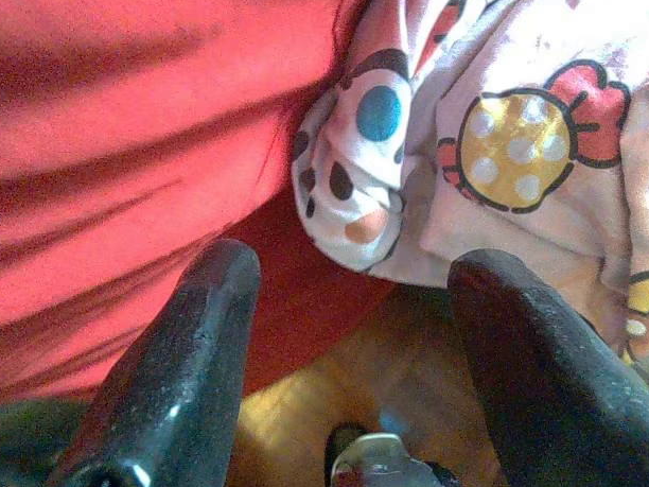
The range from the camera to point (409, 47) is 0.217 meters.
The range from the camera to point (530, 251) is 0.250 meters.
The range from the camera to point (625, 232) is 0.219 meters.
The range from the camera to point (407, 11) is 0.218 meters.
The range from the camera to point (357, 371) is 0.629 meters.
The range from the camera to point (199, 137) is 0.191 meters.
